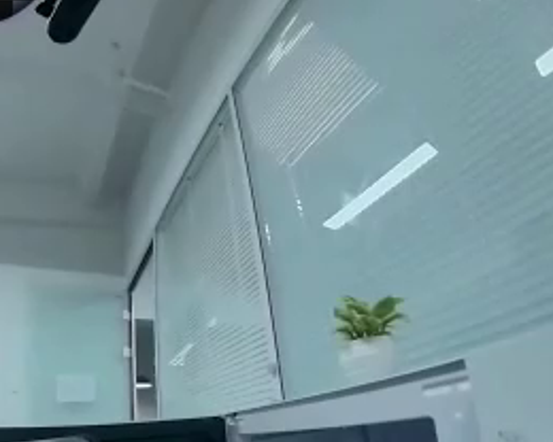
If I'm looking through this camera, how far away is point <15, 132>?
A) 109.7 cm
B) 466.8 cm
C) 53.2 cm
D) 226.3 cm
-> D)
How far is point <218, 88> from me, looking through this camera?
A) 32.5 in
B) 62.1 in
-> B)
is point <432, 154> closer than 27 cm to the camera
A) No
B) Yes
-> A)
